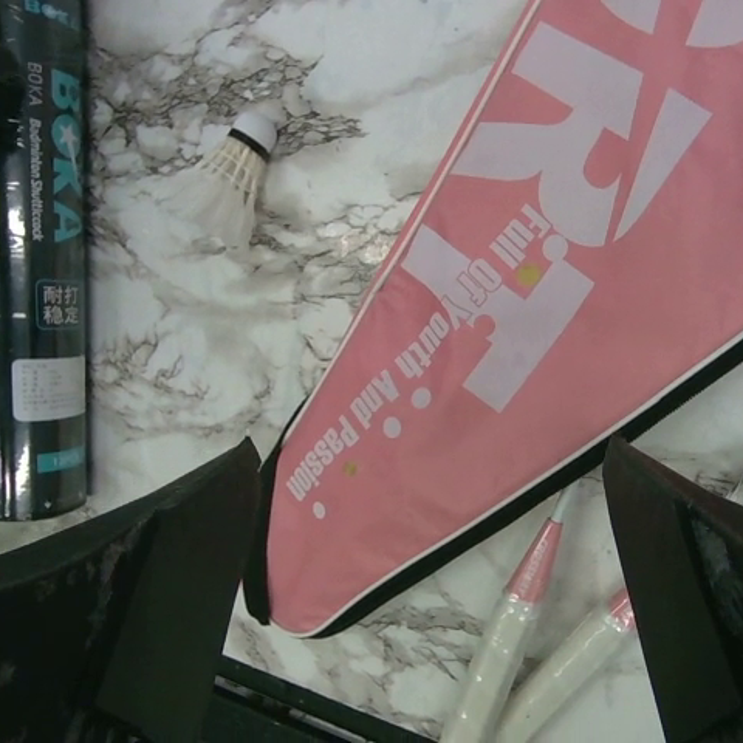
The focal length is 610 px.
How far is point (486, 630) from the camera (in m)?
0.337
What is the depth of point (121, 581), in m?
0.087
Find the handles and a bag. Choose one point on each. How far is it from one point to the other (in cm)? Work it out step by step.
Handles: pixel (513, 652), depth ≈ 32.6 cm
Bag: pixel (606, 263), depth ≈ 29.0 cm
Difference across the image ≈ 20.7 cm
Depth difference = 32.6 - 29.0 = 3.6 cm
Total distance = √(difference across the image² + depth difference²) = √(20.7² + 3.6²) = 21.0 cm
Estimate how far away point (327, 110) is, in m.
0.376
